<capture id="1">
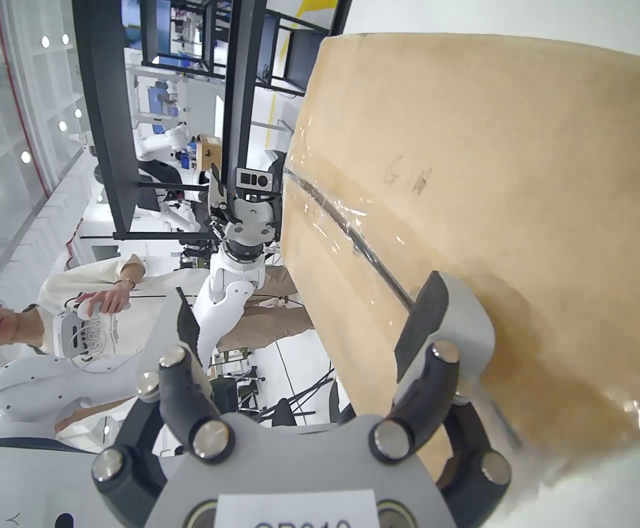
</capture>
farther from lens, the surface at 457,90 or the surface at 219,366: The surface at 219,366.
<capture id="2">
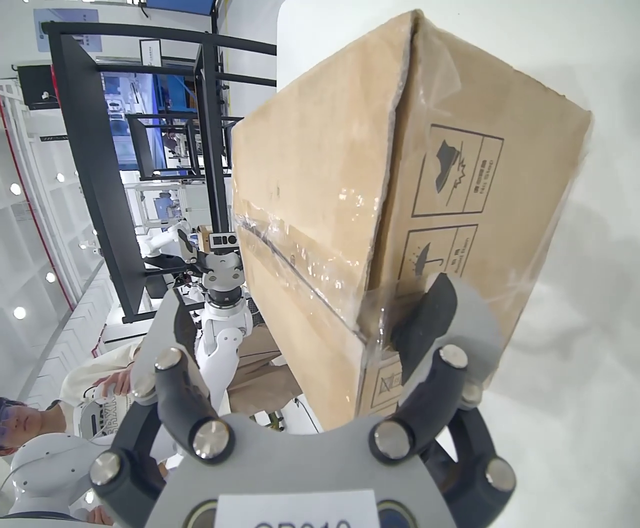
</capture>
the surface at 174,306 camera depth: 100 millimetres.
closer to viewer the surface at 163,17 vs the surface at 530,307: The surface at 530,307.
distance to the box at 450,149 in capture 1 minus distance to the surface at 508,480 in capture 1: 60 millimetres.
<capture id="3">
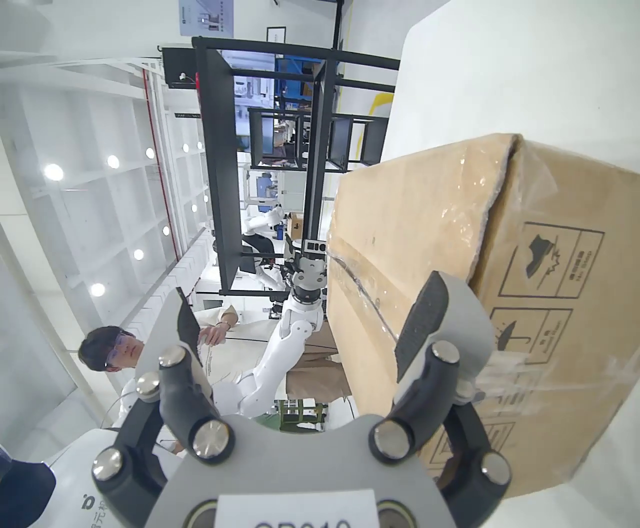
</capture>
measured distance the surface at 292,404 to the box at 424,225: 2966 millimetres.
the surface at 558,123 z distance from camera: 192 millimetres.
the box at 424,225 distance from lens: 139 millimetres.
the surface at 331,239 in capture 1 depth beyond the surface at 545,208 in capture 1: 136 millimetres.
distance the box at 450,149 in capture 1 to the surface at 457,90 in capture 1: 28 millimetres.
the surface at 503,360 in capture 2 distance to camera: 207 millimetres.
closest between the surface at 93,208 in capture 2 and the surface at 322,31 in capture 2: The surface at 322,31 in capture 2.
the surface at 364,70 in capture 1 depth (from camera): 166 millimetres.
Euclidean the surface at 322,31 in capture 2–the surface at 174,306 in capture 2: 478 millimetres.
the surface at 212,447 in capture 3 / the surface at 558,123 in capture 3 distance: 323 millimetres.
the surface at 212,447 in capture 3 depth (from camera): 53 millimetres.
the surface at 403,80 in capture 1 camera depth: 137 millimetres.
